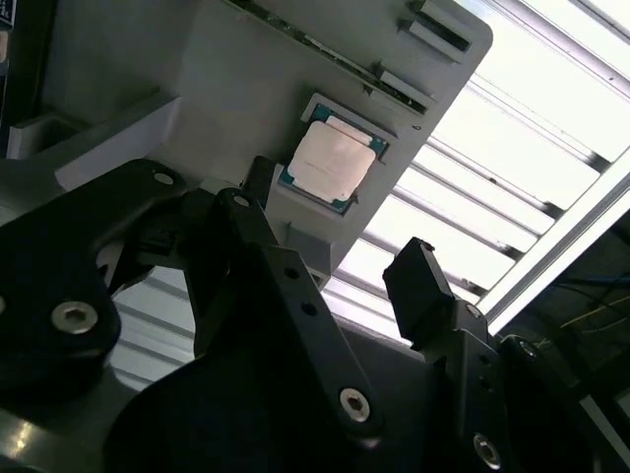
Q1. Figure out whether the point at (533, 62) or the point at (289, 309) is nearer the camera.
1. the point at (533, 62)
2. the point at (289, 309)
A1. 2.

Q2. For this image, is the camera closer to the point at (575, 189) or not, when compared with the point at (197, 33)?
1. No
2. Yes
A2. 1.

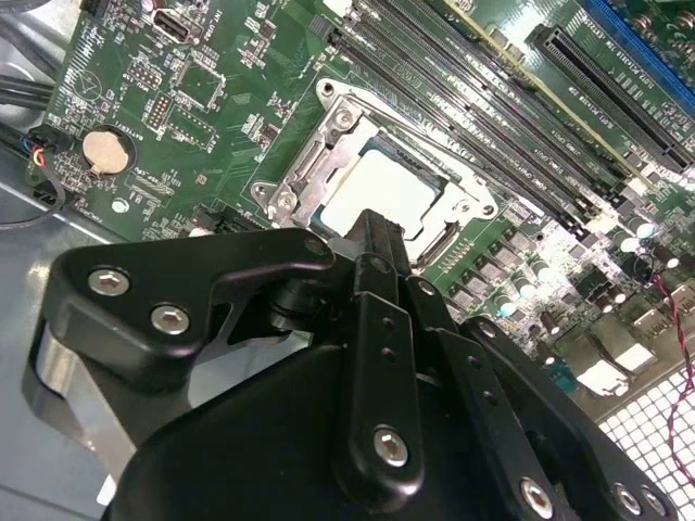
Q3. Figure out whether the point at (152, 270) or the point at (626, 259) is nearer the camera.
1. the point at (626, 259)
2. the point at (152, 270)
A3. 2.

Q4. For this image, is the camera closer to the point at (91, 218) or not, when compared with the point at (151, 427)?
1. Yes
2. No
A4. 2.

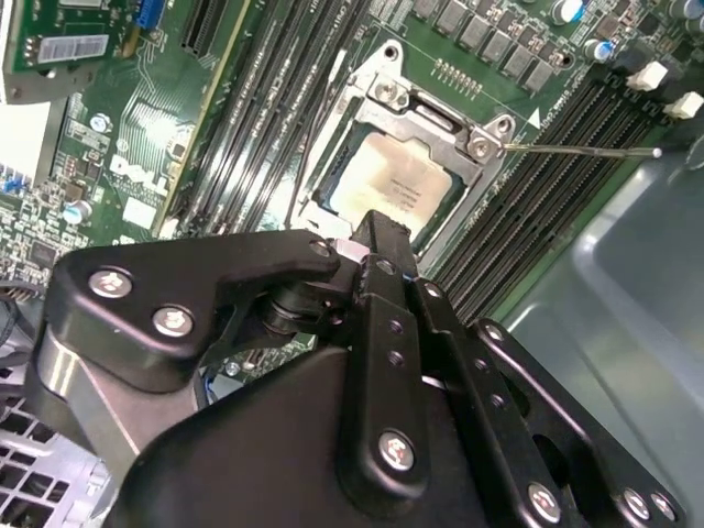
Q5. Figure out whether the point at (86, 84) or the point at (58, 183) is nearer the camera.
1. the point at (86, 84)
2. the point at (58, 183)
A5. 1.

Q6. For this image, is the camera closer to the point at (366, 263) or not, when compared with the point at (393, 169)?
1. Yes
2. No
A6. 1.

